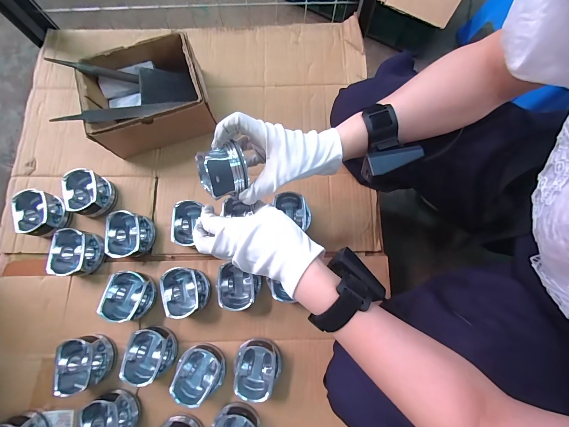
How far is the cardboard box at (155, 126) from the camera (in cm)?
48.6
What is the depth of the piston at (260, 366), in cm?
41.8
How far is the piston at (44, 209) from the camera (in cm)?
46.8
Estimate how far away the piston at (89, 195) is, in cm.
47.5
